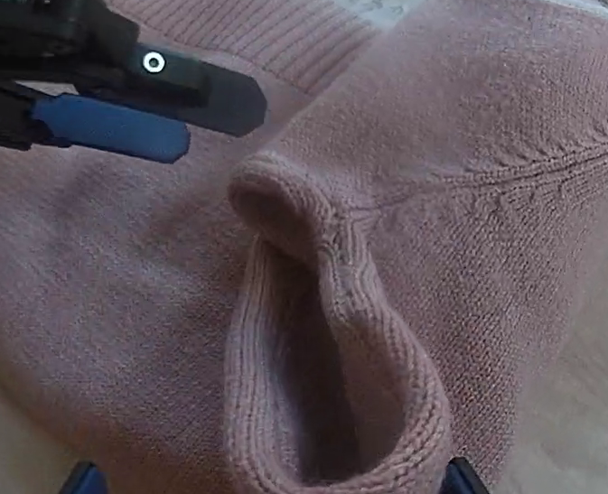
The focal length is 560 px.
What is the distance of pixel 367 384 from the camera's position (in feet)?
0.438

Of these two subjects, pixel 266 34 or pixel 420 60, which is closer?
pixel 420 60

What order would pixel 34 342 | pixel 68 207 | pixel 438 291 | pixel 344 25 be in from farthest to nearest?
pixel 344 25
pixel 68 207
pixel 34 342
pixel 438 291

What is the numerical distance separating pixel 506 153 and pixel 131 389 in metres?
0.153

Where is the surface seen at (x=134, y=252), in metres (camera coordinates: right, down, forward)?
(-0.069, 0.001, 0.221)

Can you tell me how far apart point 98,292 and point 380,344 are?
13.0 cm

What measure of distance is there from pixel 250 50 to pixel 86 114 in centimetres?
11.3

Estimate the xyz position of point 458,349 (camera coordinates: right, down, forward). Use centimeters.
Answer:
(4.4, 2.9, 15.2)

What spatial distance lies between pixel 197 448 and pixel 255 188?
0.085m

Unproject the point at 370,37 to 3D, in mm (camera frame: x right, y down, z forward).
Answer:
(35, -108, 270)

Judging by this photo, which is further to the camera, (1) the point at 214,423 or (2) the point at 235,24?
(2) the point at 235,24

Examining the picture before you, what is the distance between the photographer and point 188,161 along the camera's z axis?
0.788 ft

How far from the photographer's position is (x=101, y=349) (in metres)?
0.203

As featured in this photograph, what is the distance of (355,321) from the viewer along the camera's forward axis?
13.8cm

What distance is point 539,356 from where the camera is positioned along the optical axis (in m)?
0.163

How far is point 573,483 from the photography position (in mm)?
165

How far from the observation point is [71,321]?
211 mm

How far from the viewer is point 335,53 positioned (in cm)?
26.5

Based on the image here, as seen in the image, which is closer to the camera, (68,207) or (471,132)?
(471,132)

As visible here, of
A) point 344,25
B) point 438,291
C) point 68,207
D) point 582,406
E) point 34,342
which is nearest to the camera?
point 438,291

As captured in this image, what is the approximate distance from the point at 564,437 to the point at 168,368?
0.146 meters

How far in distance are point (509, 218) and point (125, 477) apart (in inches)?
6.09

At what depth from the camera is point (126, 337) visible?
0.658 ft
